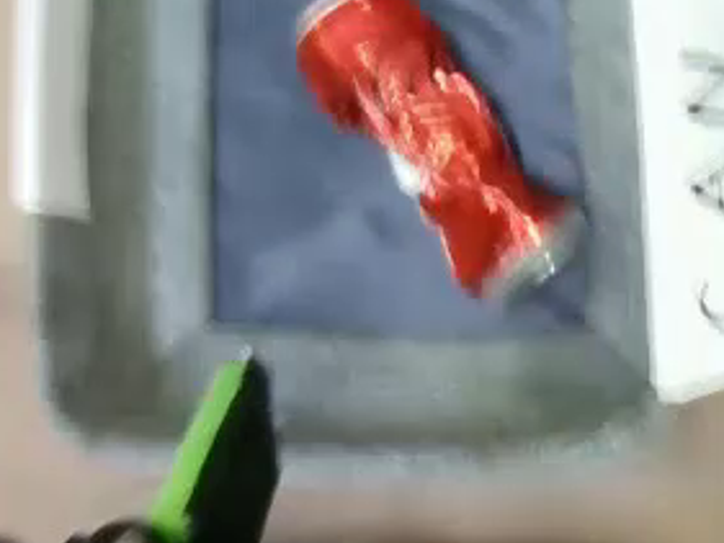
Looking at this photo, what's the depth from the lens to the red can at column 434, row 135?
33.4 centimeters

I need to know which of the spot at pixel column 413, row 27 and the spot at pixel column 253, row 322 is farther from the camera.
the spot at pixel column 253, row 322

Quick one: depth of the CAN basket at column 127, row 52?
38.5 centimeters

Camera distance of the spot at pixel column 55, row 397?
32.4 centimeters

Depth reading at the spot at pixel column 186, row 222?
40.2 centimeters

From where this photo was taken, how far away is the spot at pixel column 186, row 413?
37.1 centimeters

